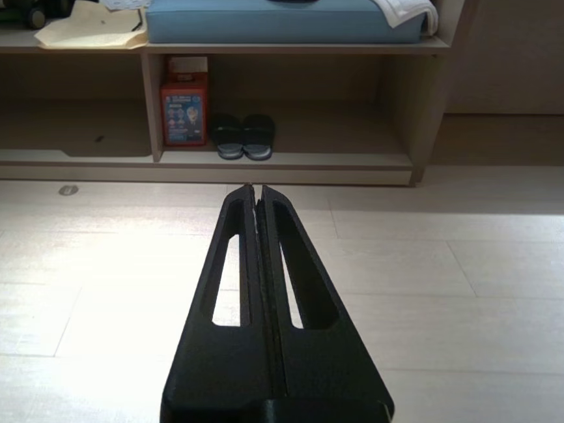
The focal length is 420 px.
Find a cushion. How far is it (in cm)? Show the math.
Position in the image: (204, 15)
Endpoints: (147, 11), (381, 11)
Apparent size = 381 − 147 = 234 px
True size ≈ 59.3 cm
Distance from the camera = focal length × true size / apparent size = 420 × 59.3 / 234 = 106.4 cm
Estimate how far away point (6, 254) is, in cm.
110.9
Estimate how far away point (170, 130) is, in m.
1.367
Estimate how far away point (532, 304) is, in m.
0.962
